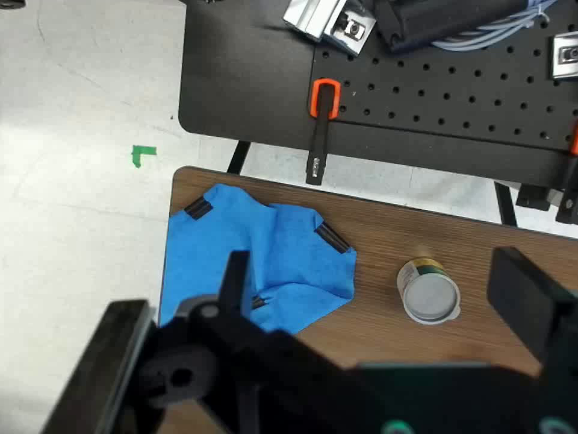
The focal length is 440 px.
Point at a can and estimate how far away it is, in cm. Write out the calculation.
Location: (430, 296)
Endpoints: (417, 256), (439, 323)
Apparent size = sqrt((439 - 417)^2 + (323 - 256)^2) = 71 px
Actual size: about 8.5 cm
Depth = focal length * actual size / apparent size = 440 * 8.5 / 71 = 52.7 cm
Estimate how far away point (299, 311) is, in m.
0.585
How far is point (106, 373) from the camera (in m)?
0.090
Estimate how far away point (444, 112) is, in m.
0.450
